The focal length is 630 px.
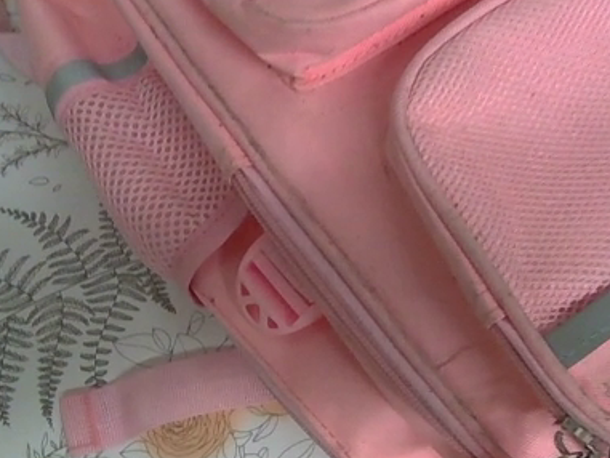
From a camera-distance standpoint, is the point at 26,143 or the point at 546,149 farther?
the point at 26,143

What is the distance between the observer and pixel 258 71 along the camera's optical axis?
0.672ft

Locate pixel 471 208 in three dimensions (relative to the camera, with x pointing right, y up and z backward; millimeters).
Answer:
(44, 5, -163)

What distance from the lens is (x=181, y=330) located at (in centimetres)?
27.2

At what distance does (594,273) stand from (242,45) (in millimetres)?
128

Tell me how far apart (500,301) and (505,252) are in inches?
0.54

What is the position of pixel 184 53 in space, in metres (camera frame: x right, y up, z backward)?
(-0.040, 0.058, -0.214)

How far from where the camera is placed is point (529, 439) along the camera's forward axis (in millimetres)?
158

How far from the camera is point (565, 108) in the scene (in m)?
0.175

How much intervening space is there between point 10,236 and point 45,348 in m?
0.055

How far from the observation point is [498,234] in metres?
0.160

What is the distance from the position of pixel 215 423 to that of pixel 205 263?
0.078m

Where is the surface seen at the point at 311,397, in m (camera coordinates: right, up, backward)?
(0.002, -0.056, -0.206)

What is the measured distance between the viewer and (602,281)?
15.4 centimetres

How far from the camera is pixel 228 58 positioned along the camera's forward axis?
0.680ft

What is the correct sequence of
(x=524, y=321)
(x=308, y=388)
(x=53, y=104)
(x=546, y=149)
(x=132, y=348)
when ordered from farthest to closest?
(x=132, y=348) > (x=53, y=104) > (x=308, y=388) > (x=546, y=149) > (x=524, y=321)

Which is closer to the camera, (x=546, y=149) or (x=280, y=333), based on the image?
(x=546, y=149)

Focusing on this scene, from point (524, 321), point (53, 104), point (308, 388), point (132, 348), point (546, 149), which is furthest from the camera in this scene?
point (132, 348)

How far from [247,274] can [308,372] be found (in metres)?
0.039

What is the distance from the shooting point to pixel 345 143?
19.6 cm

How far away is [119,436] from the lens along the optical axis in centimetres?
25.8

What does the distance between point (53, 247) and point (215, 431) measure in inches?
4.36

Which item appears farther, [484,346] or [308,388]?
[308,388]
